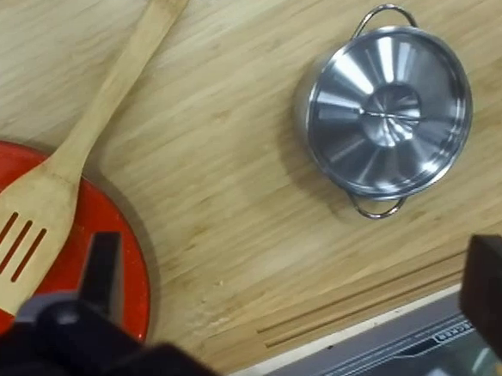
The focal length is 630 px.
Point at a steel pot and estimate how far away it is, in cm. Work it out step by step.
Location: (384, 93)
Opposite edges: (325, 173), (450, 50)
Span in pixels = √((450 − 325)² + (173 − 50)²) = 175 px
Physical span ≈ 12.0 cm
Distance from the camera = focal length × physical span / span in pixels = 630 × 12.0 / 175 = 43.2 cm
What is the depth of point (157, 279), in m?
0.505
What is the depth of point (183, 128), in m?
0.481
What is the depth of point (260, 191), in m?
0.500
